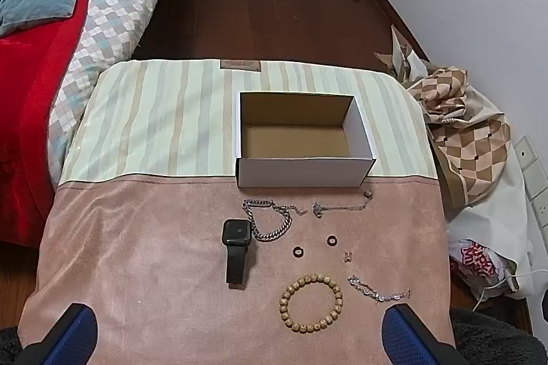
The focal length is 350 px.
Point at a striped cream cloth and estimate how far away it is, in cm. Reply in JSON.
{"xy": [155, 118], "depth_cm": 54.5}
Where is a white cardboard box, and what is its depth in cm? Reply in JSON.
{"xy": [296, 141], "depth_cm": 52.9}
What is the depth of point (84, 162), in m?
0.50
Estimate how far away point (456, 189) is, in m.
0.77
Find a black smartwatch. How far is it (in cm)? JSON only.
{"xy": [236, 230], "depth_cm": 40.8}
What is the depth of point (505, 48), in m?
0.77
